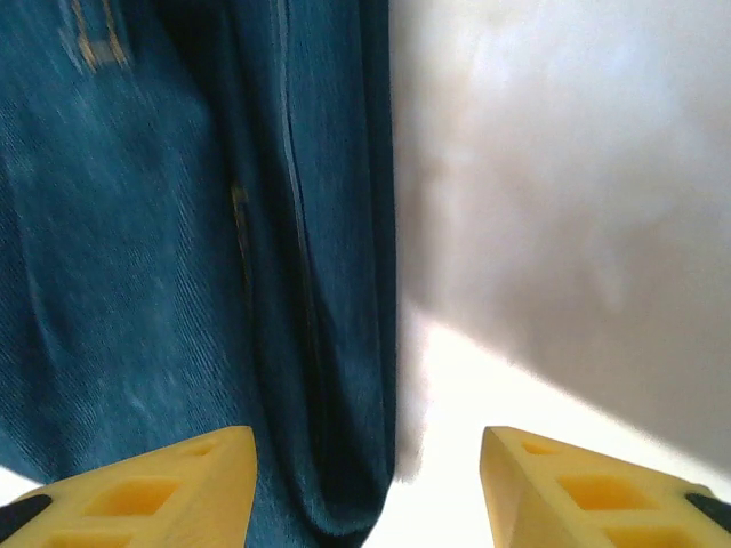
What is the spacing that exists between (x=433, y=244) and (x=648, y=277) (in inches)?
1.94

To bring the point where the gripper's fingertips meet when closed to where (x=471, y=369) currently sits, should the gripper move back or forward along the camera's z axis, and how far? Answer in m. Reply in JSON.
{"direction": "forward", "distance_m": 0.024}

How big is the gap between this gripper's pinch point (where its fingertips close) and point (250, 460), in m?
0.024

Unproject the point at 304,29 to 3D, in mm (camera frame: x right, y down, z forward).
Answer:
(-14, -59, 105)

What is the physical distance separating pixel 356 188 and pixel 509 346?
55 millimetres

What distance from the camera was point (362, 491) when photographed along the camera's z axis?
0.127 meters

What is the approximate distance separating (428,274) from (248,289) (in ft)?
0.168

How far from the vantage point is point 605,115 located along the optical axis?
0.096m

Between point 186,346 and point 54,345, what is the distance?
0.182ft

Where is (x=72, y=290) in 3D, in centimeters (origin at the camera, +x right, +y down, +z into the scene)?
(-9.3, 0.4, 14.1)

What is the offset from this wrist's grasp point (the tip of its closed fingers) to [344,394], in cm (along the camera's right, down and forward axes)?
(-0.6, -0.4, 2.9)

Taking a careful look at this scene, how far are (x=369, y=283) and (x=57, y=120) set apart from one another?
10.4 cm

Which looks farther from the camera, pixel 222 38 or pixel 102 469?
pixel 222 38

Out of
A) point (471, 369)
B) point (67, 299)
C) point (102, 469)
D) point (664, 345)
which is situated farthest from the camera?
point (67, 299)

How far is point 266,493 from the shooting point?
0.123m

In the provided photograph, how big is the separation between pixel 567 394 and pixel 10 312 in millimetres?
164

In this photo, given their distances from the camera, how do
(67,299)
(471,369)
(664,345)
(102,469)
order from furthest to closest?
(67,299), (471,369), (664,345), (102,469)

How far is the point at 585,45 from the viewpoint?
96 mm

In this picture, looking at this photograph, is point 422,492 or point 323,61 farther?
point 422,492

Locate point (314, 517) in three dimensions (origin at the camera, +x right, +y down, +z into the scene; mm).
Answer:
(-14, 68, 127)

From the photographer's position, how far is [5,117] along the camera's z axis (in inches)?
5.25

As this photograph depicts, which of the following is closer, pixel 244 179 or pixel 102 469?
pixel 102 469

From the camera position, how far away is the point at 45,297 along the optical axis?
0.468 feet

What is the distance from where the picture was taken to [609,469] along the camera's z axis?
71 mm

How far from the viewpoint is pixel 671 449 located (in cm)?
9.8

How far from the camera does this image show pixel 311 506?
4.95 inches

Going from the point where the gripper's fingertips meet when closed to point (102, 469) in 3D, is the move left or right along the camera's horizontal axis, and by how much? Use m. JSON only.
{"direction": "left", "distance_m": 0.043}
